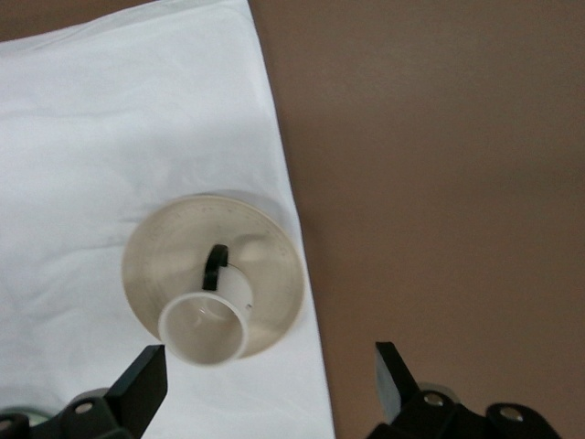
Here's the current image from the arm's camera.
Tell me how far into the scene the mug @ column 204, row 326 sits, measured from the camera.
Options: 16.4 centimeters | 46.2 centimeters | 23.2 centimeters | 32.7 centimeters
46.2 centimeters
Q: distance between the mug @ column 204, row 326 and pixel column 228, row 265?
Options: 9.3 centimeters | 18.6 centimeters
9.3 centimeters
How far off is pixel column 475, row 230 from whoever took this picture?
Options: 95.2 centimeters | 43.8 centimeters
43.8 centimeters
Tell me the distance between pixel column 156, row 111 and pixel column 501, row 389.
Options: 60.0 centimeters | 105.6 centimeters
60.0 centimeters
